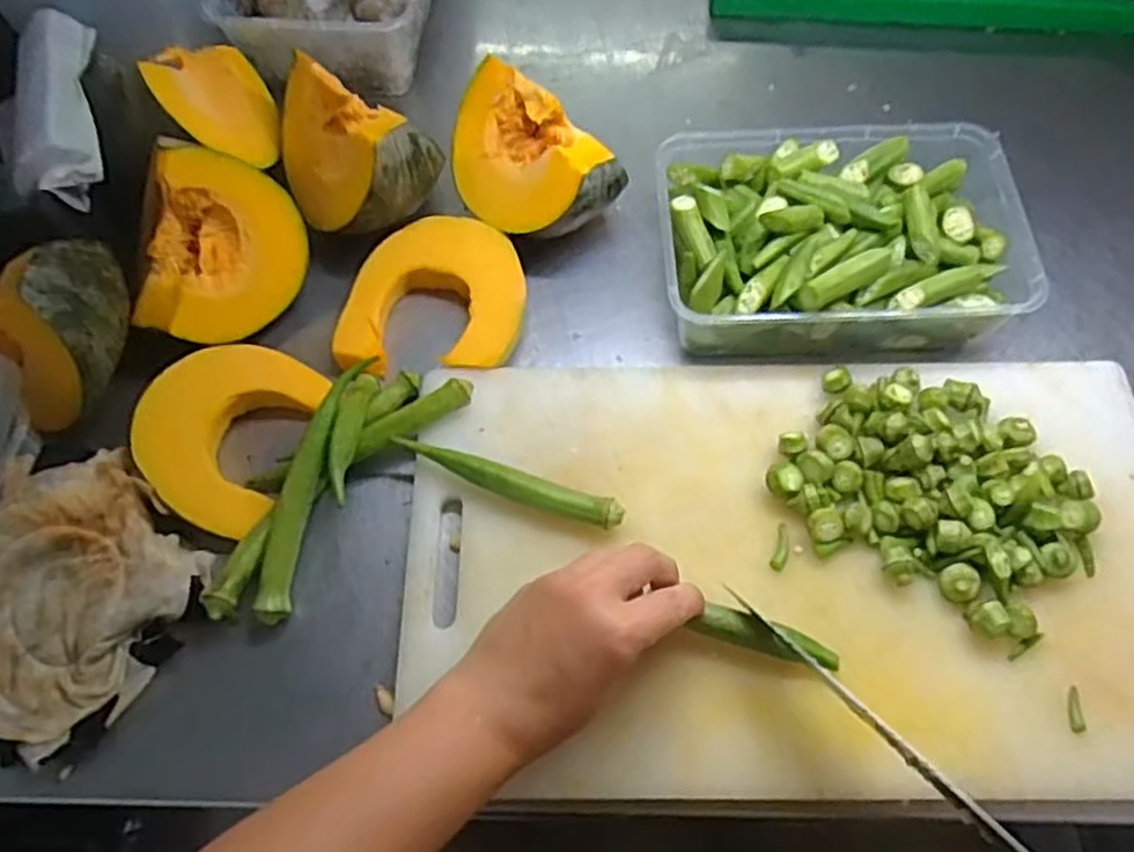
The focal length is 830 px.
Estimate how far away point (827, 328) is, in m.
0.50
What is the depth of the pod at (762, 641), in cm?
43.8
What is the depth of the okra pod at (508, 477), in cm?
47.3
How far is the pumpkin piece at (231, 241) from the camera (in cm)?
52.4
